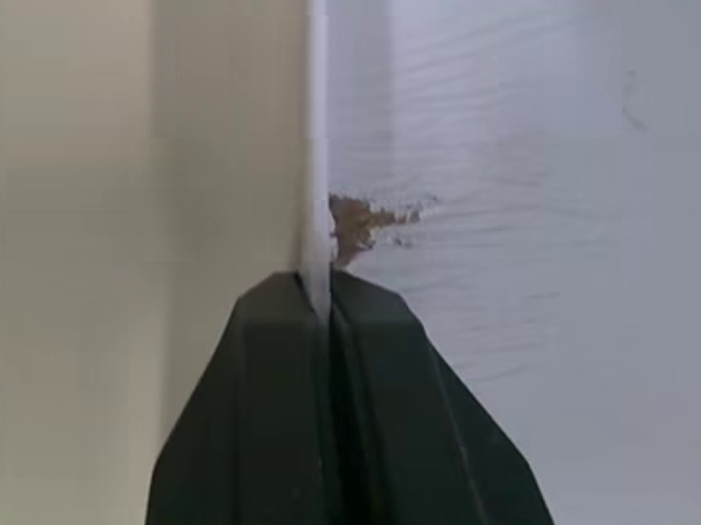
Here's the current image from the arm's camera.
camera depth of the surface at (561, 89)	0.113 meters
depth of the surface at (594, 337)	0.119 meters
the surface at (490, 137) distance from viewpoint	0.112 meters
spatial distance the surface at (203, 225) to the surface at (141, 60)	0.027 meters
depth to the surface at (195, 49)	0.113 meters
